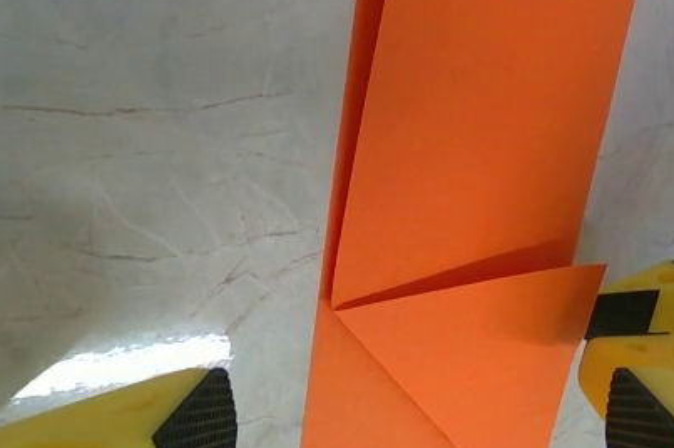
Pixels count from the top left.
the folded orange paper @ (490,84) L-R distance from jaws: Right: 0.018m
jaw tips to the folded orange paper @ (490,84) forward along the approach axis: 0.078m
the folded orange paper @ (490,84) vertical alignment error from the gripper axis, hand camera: Up: 0.019m
